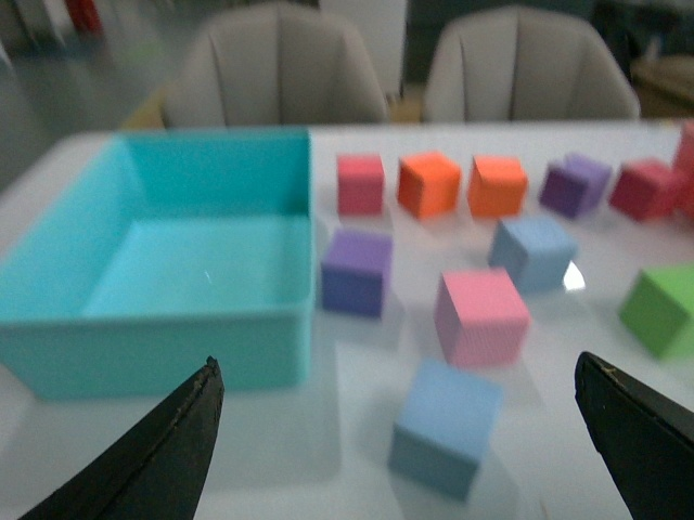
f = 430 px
1. How far in front of the end effector tip, along its axis, is the blue block at 445,425?
0.107 meters.
2. Up or down relative to the camera picture to get the arm pointing at the blue block at 445,425?
Down.
3. the teal bin at 206,276 less than 0.54 meters from the end effector fingertips
Answer yes or no.
Yes.
4. What lateral offset do the fingertips have to make up to be aligned with the blue block at 445,425?
0.053 meters to the right.
